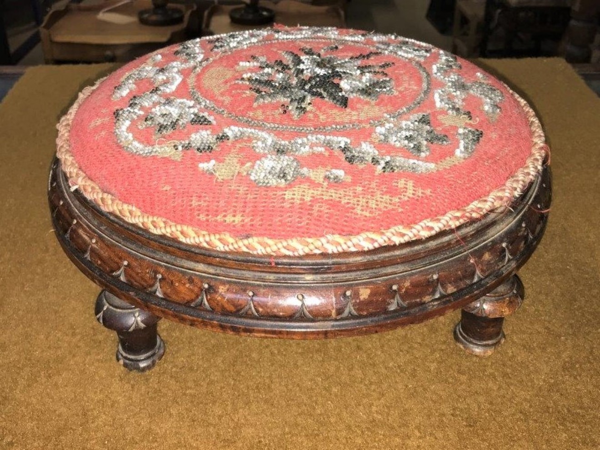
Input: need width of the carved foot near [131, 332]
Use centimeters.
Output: 3.7 centimeters.
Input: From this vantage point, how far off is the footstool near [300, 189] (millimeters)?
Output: 620 millimeters.
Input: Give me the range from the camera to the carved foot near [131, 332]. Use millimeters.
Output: 712 millimeters.
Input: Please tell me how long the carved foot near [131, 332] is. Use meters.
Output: 0.064 meters.
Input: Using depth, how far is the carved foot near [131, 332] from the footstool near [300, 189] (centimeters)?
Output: 17.9 centimeters.
